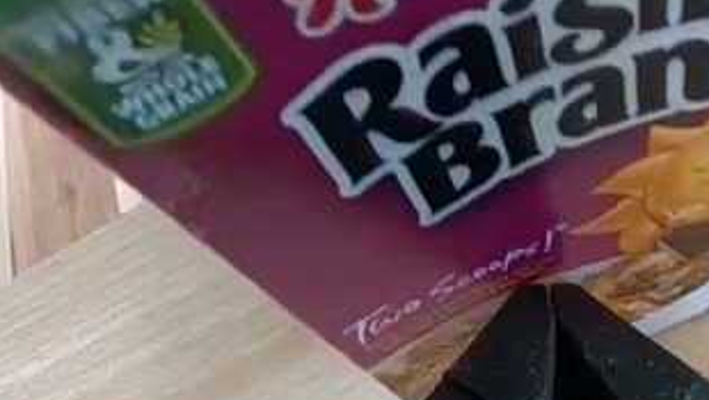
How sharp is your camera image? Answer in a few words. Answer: Somewhat soft and blurry.
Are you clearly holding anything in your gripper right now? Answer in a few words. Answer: No, nothing clearly held.
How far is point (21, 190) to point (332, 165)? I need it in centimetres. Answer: Close to 27.3 centimetres.
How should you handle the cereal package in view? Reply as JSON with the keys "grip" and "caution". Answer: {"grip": "gentle but firm, across its narrow sides", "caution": "avoid squeezing hard, since thin cardboard can crush"}
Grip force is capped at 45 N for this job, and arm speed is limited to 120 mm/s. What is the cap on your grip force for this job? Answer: My grip force is capped at 45 N.
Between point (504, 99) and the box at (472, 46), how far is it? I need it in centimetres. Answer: I get 0.9 centimetres.
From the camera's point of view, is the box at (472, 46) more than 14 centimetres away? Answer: No
